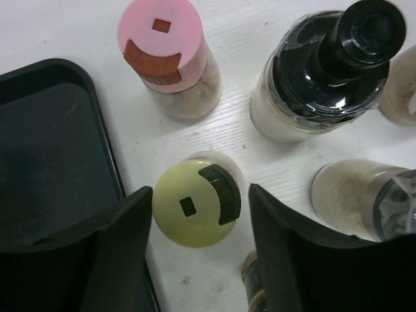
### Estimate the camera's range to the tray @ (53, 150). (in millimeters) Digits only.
248

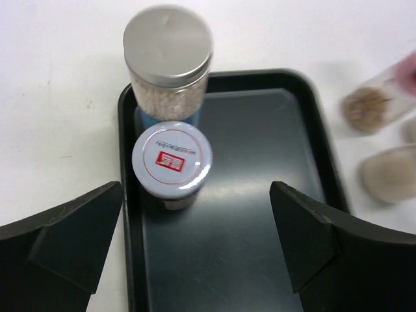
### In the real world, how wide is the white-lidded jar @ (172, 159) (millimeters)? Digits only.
63

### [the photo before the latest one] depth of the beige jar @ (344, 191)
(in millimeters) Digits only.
178

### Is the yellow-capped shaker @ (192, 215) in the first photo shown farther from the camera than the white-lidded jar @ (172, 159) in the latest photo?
no

